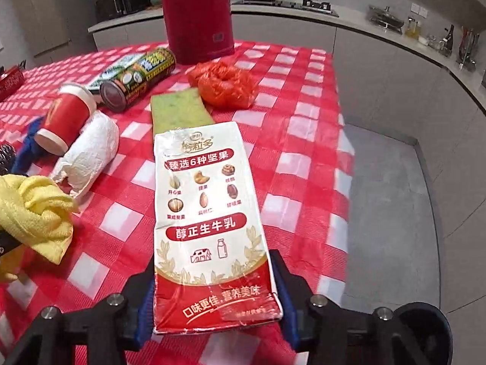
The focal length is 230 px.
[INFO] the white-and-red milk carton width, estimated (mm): 47
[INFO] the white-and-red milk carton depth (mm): 101
